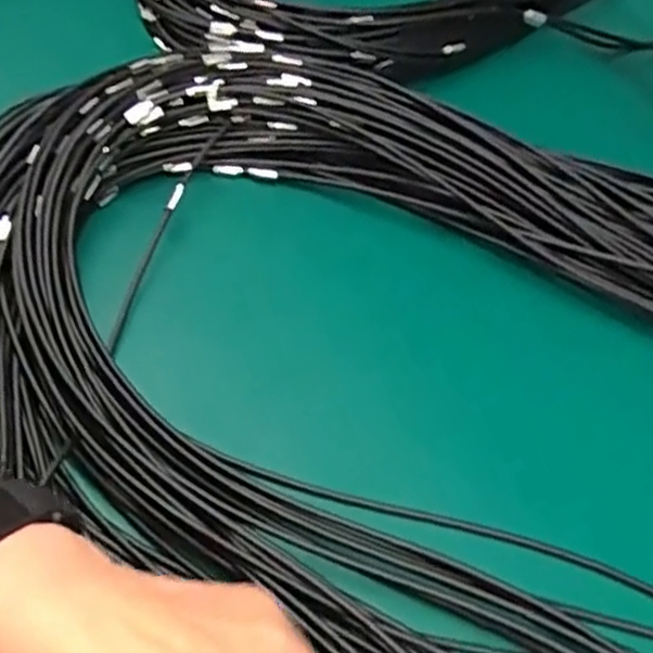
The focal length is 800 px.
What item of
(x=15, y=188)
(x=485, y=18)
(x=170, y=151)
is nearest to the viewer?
(x=15, y=188)

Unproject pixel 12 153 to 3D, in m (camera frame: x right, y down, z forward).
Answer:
(-0.173, -0.095, 0.417)

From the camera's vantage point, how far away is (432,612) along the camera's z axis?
35.3 cm

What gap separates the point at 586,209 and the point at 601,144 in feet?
0.568

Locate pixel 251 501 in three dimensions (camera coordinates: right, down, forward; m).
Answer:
(-0.034, 0.077, 0.354)

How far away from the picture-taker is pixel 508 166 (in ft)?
1.550

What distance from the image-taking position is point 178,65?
461 mm

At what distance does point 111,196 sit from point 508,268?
0.760ft

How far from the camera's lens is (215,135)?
1.534ft

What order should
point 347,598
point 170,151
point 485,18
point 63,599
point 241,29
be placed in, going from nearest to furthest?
point 63,599
point 347,598
point 170,151
point 241,29
point 485,18

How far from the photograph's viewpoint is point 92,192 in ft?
1.404

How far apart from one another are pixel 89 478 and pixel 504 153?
29.7 cm

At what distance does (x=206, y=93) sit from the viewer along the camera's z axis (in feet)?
1.501

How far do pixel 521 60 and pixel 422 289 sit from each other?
0.707 ft

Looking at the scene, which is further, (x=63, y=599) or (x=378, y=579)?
(x=378, y=579)

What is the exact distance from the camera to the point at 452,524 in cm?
37.5

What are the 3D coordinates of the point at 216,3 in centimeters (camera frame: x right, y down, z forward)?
(-7.5, -21.8, 52.7)

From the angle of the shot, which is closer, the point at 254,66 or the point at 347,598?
the point at 347,598

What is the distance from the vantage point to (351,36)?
20.39 inches

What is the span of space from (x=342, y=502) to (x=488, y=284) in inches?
6.78

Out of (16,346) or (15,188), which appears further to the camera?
(15,188)

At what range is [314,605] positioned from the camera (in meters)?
0.339

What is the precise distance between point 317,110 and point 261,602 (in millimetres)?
305
